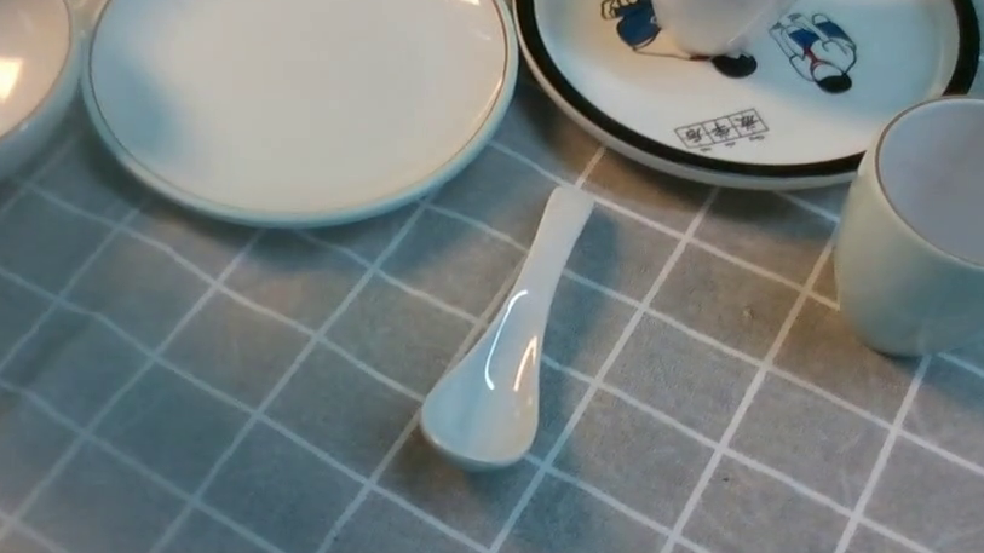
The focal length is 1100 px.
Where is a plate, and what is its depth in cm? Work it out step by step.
Pixel: (765, 119)
Opposite edges: (522, 47), (978, 47)
Size in pixels = 978 - 522 = 456 px
Physical size ≈ 18.6 cm
Distance from the camera = focal length · physical size / size in pixels = 1100 · 18.6 / 456 = 44.9 cm
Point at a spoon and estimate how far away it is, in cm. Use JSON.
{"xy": [479, 405], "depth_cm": 38.8}
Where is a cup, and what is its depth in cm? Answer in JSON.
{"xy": [980, 203], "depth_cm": 37.9}
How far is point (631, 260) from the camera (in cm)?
42.9
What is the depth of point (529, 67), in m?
0.477
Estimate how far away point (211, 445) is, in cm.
39.1
